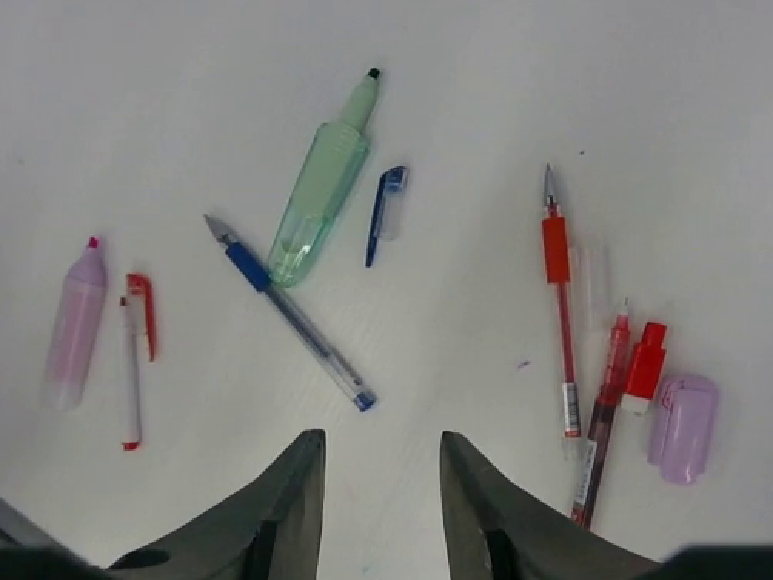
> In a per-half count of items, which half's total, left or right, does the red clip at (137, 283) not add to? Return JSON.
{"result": "right"}
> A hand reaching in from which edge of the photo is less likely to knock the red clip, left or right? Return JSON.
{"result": "right"}
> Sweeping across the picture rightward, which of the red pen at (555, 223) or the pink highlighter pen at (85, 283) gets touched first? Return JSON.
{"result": "the pink highlighter pen"}
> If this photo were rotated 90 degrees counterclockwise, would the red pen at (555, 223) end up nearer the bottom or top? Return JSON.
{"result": "top"}
